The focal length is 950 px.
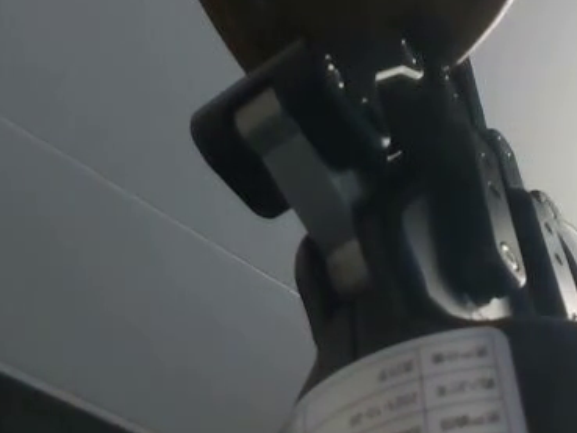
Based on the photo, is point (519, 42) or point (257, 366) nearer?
point (519, 42)

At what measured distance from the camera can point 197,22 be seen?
1.305 meters

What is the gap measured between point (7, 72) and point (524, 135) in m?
0.767

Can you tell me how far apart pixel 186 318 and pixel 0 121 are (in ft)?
1.459

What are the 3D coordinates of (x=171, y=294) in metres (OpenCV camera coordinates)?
(-0.189, 0.126, 1.545)

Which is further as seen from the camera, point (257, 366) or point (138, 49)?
point (257, 366)

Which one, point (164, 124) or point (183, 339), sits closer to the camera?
point (164, 124)

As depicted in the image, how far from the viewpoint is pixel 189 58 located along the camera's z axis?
4.369ft

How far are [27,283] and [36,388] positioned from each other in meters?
0.229

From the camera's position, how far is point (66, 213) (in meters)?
1.442

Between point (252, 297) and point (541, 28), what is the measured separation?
62.5 centimetres

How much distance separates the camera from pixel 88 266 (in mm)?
1494

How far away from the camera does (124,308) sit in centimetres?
154.4

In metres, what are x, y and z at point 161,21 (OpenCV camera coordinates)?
(-0.173, -0.268, 1.298)

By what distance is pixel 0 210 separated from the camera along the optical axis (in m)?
1.426

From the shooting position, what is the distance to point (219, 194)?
4.783 feet

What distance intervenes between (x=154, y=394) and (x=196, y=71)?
1.983 ft

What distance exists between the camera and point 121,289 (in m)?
1.524

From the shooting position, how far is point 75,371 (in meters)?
1.587

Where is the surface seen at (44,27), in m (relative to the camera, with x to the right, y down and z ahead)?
(-0.329, -0.256, 1.287)

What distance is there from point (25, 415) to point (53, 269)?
263 mm
